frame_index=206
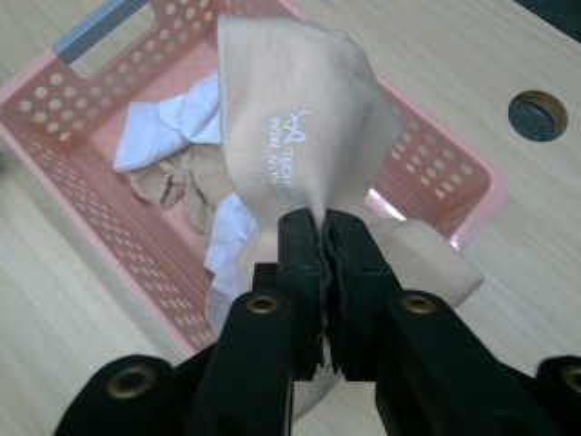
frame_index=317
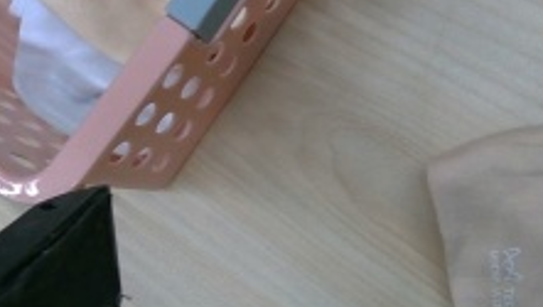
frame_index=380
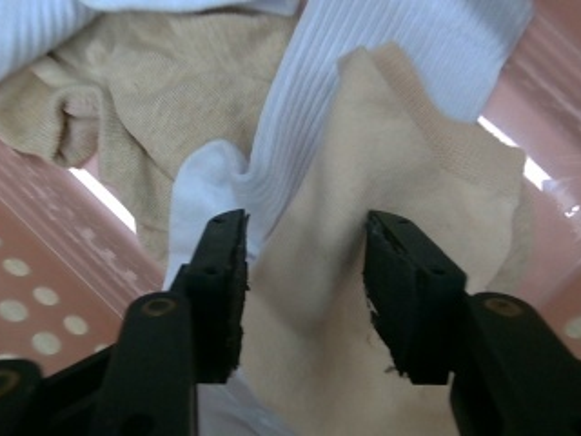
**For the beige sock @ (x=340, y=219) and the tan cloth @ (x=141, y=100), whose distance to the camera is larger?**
tan cloth

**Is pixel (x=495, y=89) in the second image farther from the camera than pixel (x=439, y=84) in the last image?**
yes

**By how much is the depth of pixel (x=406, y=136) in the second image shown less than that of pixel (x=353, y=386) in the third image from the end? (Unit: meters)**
0.086

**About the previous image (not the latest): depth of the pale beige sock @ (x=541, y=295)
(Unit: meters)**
0.185

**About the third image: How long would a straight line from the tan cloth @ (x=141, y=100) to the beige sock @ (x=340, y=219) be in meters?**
0.082

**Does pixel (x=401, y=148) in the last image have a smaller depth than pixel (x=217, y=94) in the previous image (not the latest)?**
yes

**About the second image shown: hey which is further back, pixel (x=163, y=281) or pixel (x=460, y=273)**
pixel (x=163, y=281)

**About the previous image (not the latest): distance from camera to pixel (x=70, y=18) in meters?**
0.202

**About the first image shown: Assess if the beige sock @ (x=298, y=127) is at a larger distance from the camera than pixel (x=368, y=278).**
yes

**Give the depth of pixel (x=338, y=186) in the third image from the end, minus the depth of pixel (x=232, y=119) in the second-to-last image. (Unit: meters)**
-0.097

